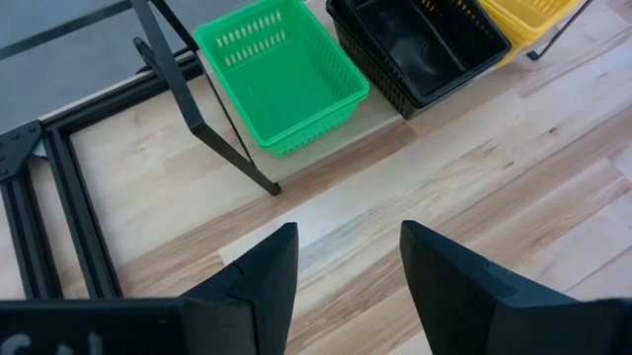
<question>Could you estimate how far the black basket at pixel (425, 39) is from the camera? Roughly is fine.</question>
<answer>0.37 meters</answer>
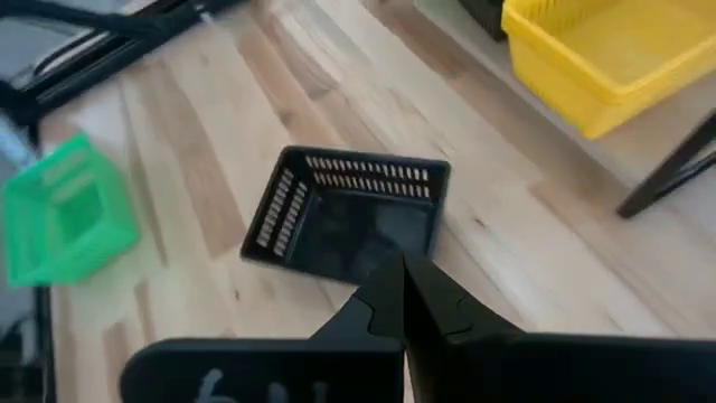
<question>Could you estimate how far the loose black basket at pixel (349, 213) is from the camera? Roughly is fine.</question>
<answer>0.35 meters</answer>
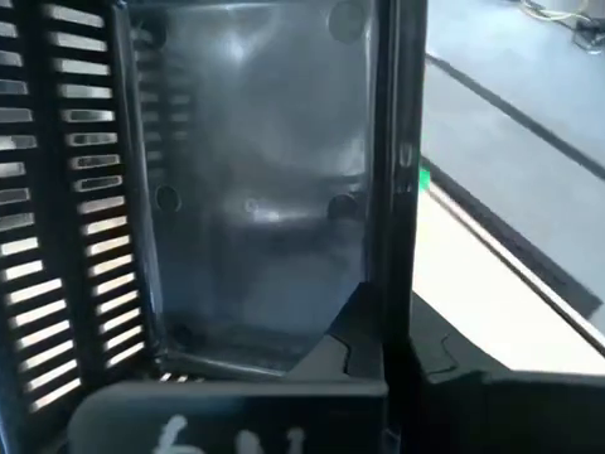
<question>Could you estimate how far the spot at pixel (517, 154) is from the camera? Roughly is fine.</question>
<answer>1.81 meters</answer>
